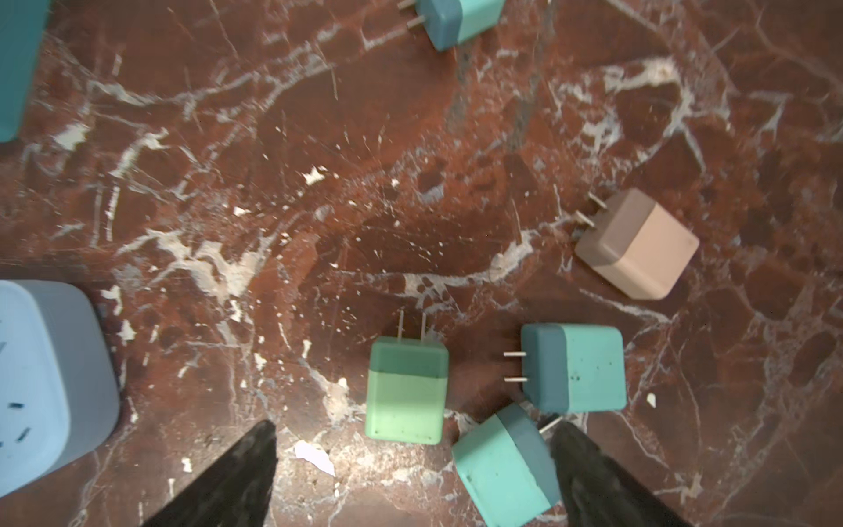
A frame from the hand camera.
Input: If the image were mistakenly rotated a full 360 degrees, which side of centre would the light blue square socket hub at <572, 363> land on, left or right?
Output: right
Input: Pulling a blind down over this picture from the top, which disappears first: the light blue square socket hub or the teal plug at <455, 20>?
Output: the teal plug
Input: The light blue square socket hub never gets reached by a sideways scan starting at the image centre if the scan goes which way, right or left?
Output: left
